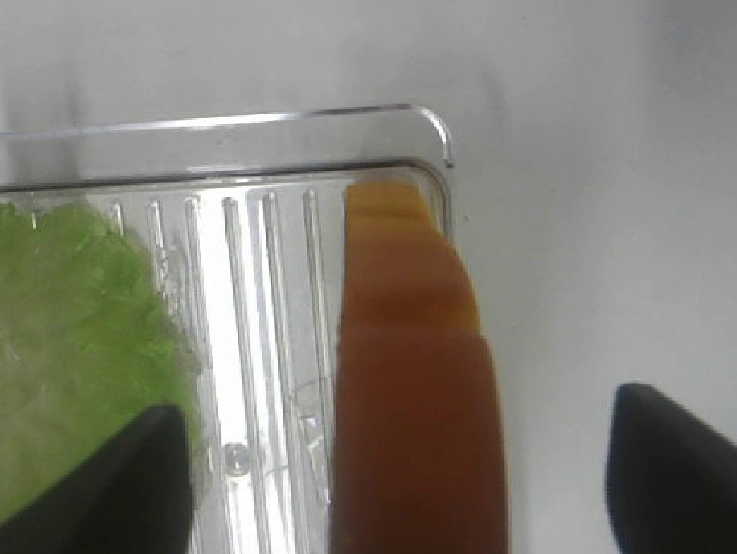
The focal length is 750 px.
the lettuce at (23, 371) or the crust at (409, 447) farther away: the lettuce
the point at (339, 0) camera depth: 0.199 meters
camera range to the point at (124, 2): 0.202 meters
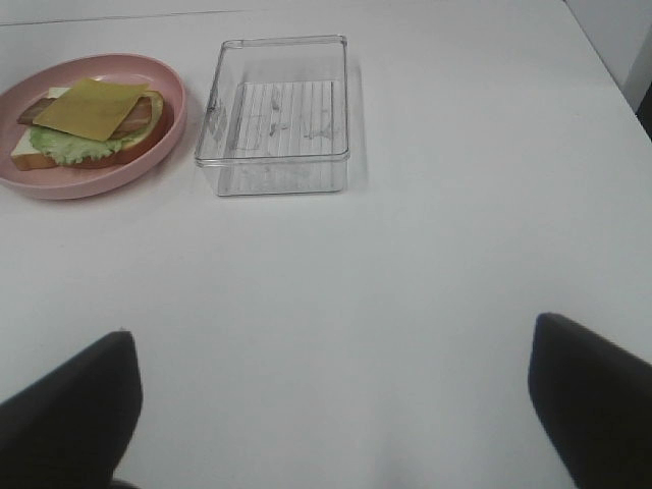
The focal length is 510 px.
the point at (517, 325) or the point at (8, 276) farther away: the point at (8, 276)
the plate at (153, 164) camera depth: 0.470 meters
camera range to the point at (77, 223): 0.442 meters
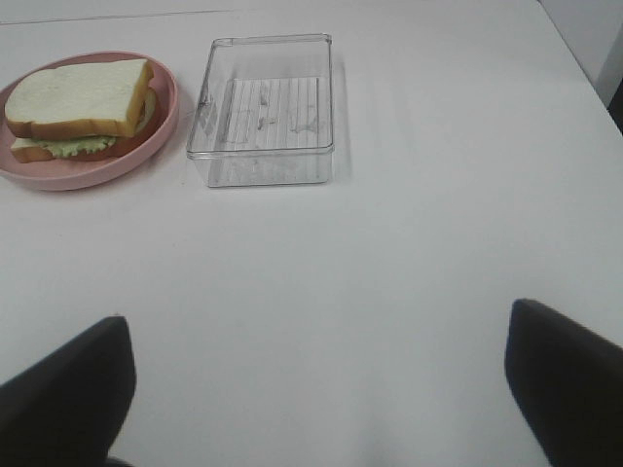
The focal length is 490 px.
the sandwich at (79, 92) or the point at (339, 396) farther away: the sandwich at (79, 92)
the point at (399, 175) camera depth: 0.449 meters
camera range to the point at (168, 320): 0.368 meters
